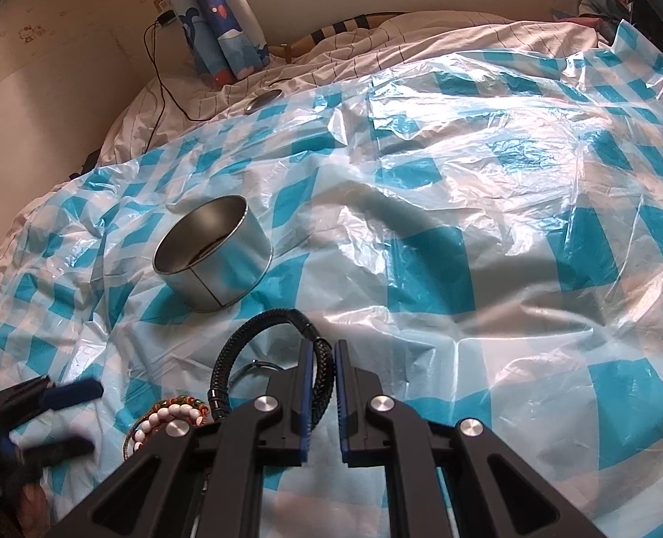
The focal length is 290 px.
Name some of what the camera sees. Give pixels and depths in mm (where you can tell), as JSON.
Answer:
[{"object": "tin", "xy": [213, 258], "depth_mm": 195}, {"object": "black braided bracelet", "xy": [239, 358]}, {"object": "black cable", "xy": [160, 76]}, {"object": "crinkled blue-and-white checked plastic sheet", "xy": [484, 228], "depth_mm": 164}, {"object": "patterned blue curtain", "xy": [215, 20]}]

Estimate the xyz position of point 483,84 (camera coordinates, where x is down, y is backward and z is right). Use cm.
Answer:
(-27.7, -31.4, 22.7)

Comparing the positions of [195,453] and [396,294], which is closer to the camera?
[195,453]

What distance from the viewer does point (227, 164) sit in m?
0.414

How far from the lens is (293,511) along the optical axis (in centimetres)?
10.3

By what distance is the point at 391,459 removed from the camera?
0.061 m

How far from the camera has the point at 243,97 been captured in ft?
2.191

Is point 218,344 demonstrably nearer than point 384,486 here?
No

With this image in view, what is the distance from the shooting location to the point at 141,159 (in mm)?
567

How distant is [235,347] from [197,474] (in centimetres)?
9.9

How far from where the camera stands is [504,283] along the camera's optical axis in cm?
14.7

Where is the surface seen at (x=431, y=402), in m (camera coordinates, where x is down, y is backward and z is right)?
(0.065, -0.123, 0.049)

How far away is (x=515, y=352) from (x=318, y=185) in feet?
0.684

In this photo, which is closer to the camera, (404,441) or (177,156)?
(404,441)

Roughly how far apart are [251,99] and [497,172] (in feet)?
2.177

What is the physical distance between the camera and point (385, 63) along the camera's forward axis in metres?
0.487

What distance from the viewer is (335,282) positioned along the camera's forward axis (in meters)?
0.183

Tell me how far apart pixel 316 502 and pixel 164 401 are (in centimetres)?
12.6
